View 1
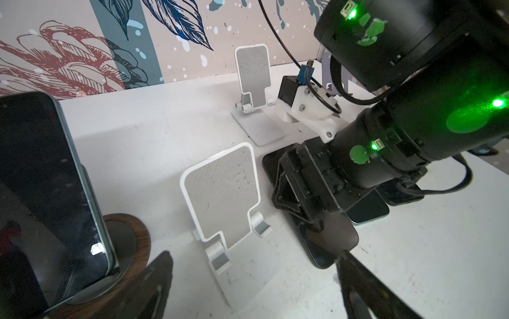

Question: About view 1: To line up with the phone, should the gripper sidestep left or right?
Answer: Left.

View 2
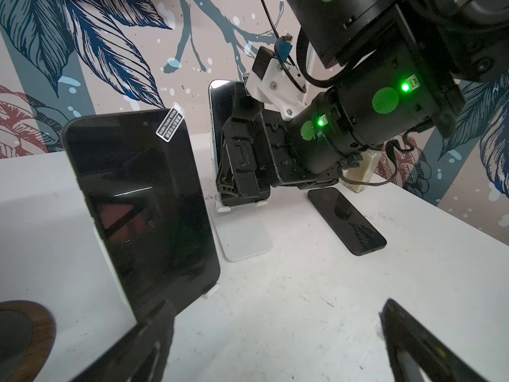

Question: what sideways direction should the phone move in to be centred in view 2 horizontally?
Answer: Left.

